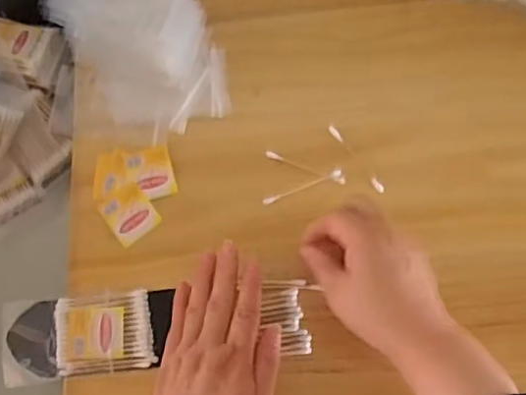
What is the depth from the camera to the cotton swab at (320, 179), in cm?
51.9
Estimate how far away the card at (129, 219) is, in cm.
51.4
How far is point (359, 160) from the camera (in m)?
0.523
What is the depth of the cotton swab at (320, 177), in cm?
52.5
